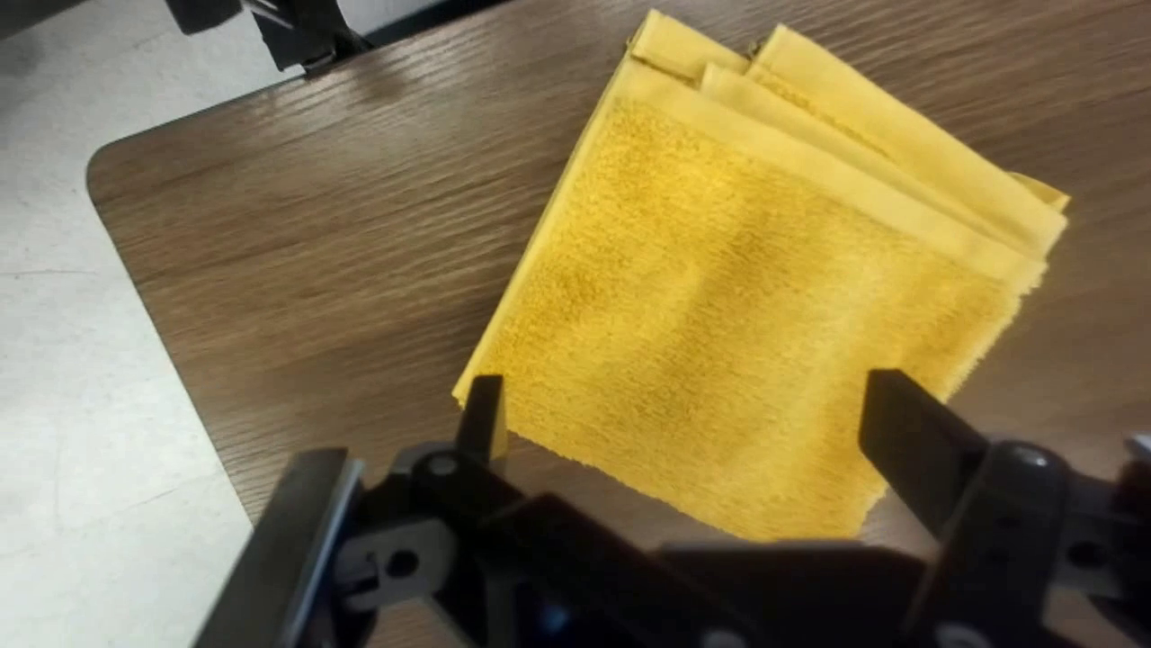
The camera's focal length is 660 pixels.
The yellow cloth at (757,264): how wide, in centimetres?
Looks like 19.3 centimetres.
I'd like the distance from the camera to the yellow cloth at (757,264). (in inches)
I'd say 10.7 inches.
